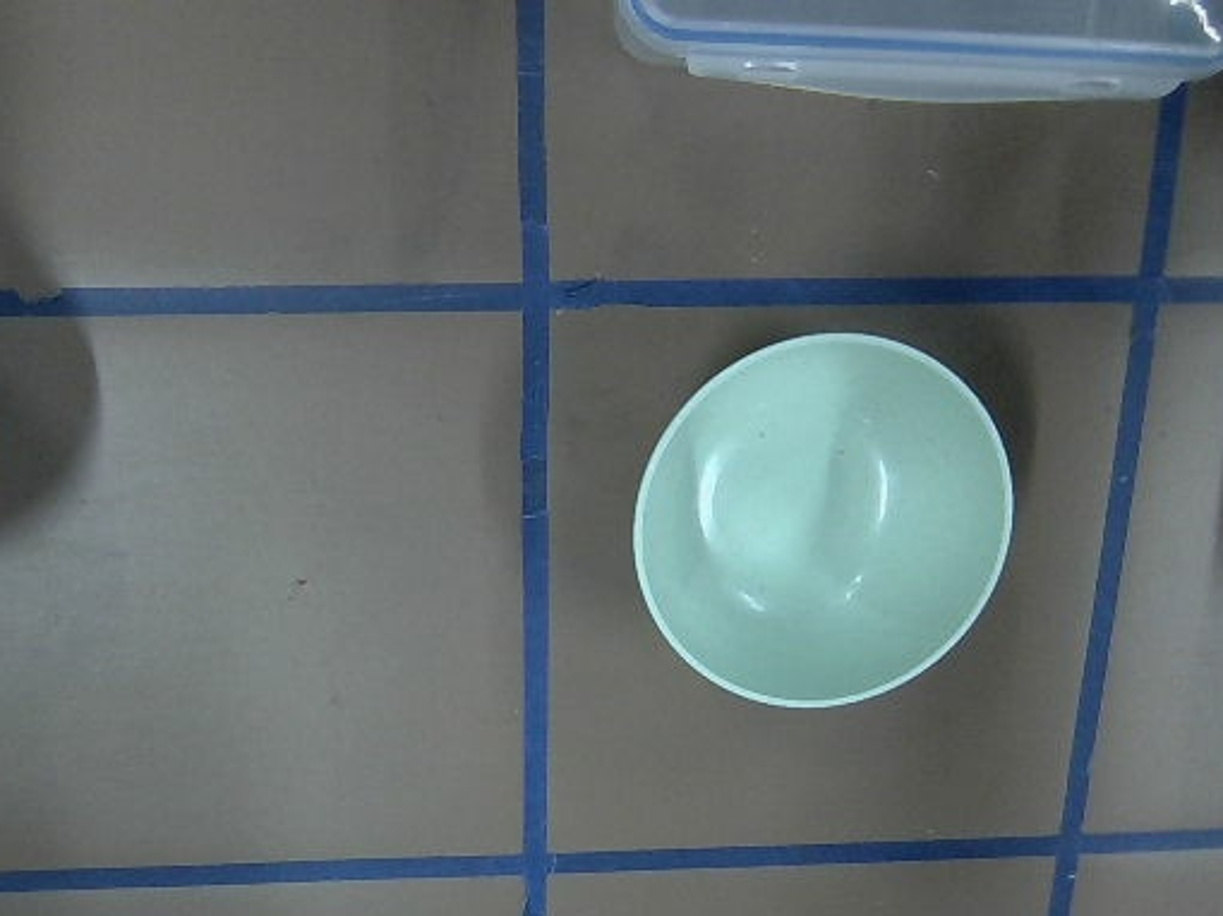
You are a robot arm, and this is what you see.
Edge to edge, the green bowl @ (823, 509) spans 13 centimeters.
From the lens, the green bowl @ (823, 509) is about 44 centimeters away.
